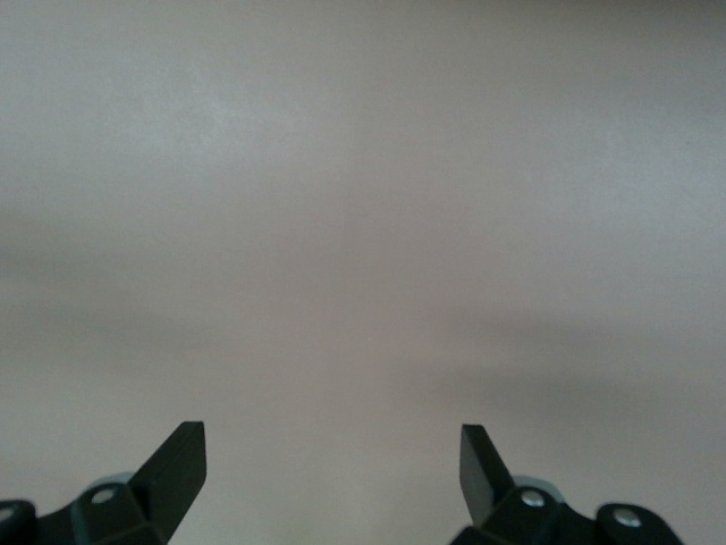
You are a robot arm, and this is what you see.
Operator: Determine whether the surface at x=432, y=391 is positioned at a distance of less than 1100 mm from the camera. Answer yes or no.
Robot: yes
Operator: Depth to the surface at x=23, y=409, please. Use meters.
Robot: 0.592 m
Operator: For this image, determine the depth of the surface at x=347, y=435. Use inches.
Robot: 22.8 in
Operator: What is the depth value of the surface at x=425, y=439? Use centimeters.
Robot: 57.5 cm
